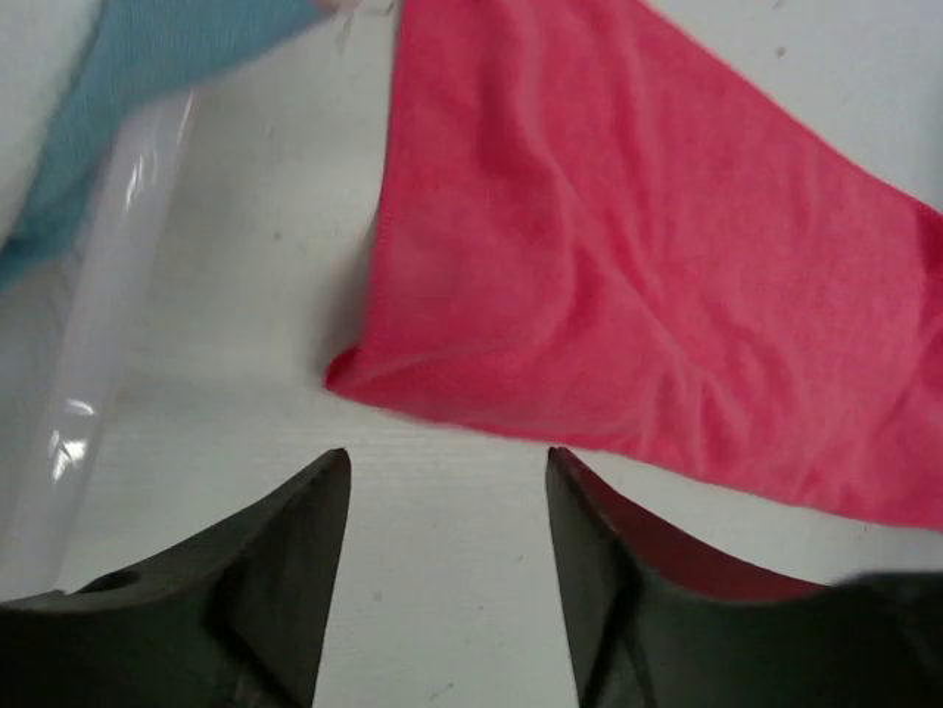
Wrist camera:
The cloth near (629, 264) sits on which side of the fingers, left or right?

right

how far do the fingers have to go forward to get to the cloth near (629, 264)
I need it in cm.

17.8 cm

